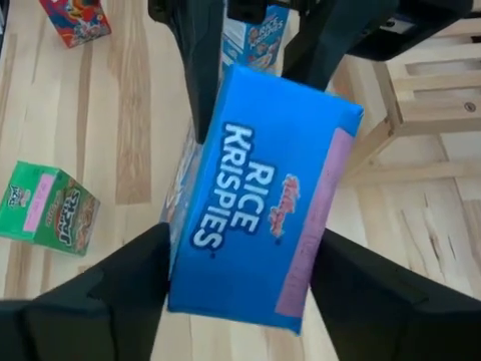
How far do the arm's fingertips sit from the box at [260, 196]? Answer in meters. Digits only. 0.027
